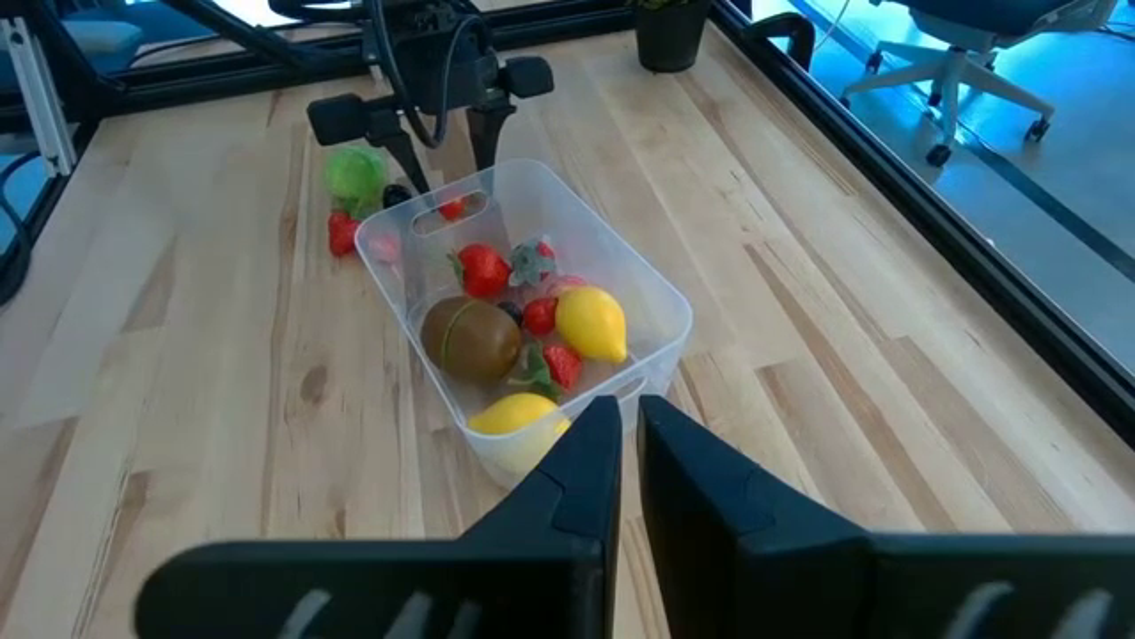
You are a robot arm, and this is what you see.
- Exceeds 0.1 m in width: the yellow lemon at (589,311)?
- No.
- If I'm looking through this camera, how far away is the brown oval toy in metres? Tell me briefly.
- About 0.355 m from the camera.
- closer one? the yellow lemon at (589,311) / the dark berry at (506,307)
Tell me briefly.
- Closer: the yellow lemon
